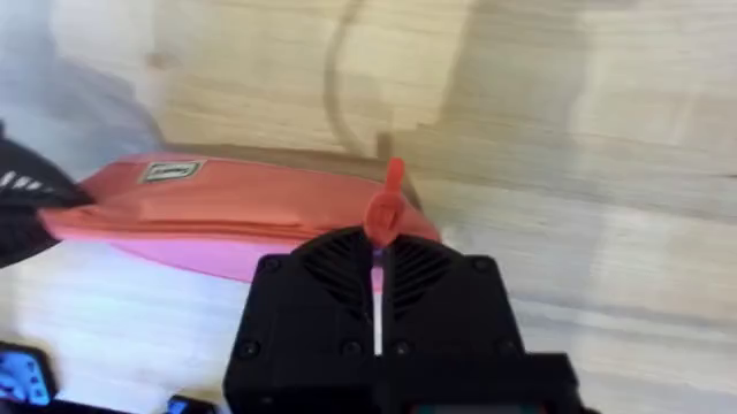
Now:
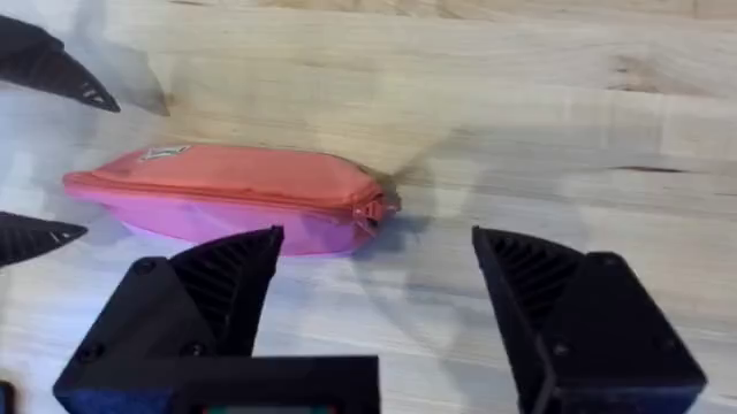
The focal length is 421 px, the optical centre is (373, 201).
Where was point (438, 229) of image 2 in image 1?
[496, 231]
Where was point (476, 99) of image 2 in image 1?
[568, 81]
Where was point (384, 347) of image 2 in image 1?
hidden
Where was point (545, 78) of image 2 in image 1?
[668, 58]
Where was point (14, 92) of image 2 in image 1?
out of view
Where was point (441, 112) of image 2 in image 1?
[519, 95]
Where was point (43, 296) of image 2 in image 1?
[50, 274]
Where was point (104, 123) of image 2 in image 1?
[75, 88]
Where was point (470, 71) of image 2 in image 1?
[567, 43]
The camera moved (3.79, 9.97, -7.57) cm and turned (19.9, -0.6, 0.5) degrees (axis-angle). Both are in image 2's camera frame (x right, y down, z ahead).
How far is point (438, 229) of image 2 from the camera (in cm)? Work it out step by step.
Same point in image 1: (496, 231)
Lens distortion: small
Without the rotation = (496, 231) rotated by (-19.9, 0.6, -0.5) degrees = (513, 387)
Disparity in y = 387 − 229 = 158 px
Pixels from centre = 387 − 201 = 186 px
Depth = (focal length × move down − pixels from centre × move ahead) ÷ disparity = (421 × 9.97 − 186 × (-7.57)) ÷ 158 = (4197.37 − (-1408.02)) ÷ 158 = 5605.39 ÷ 158 = 35.5 cm
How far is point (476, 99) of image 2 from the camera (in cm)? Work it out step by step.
Same point in image 1: (568, 81)
Lens distortion: small
Without the rotation = (568, 81) rotated by (-19.9, 0.6, -0.5) degrees = (566, 229)
Disparity in y = 229 − 99 = 130 px
Pixels from centre = 229 − 201 = 28 px
Depth = (focal length × move down − pixels from centre × move ahead) ÷ disparity = (421 × 9.97 − 28 × (-7.57)) ÷ 130 = (4197.37 − (-211.96)) ÷ 130 = 4409.33 ÷ 130 = 33.9 cm
